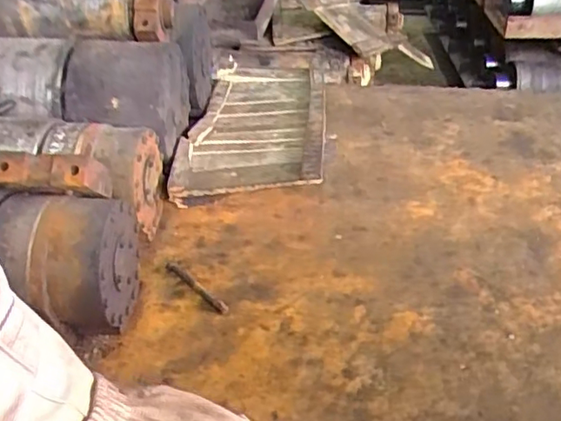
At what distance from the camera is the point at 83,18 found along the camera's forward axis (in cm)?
131.2

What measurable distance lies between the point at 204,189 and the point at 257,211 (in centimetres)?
16.3

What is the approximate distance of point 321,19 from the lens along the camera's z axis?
6.878 ft

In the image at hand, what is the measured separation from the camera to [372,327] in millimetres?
1098

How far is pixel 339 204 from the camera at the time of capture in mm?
1359

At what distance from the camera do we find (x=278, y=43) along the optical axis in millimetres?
2178

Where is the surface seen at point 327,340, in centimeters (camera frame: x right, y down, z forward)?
(8.5, 23.6, 107.4)

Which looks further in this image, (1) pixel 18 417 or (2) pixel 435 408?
(2) pixel 435 408

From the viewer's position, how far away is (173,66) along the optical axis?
1.327 metres

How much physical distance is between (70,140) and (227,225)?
37.9cm

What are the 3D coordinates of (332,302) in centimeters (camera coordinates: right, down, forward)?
(10.1, 17.7, 114.1)

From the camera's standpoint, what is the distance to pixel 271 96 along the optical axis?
5.235 feet

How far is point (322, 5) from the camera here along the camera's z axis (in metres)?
2.067

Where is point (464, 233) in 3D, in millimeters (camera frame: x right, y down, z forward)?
(404, 51, 1295)

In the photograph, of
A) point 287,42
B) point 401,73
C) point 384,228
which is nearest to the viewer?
point 384,228

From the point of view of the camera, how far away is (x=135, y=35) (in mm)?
1319

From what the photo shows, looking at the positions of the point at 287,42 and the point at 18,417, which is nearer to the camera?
the point at 18,417

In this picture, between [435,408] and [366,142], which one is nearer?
[435,408]

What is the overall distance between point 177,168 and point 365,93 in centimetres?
67.9

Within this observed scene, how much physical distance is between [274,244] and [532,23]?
176.5cm

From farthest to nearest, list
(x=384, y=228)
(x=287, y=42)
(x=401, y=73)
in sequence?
(x=401, y=73)
(x=287, y=42)
(x=384, y=228)

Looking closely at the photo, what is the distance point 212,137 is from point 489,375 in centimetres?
81.1

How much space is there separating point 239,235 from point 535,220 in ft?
2.208
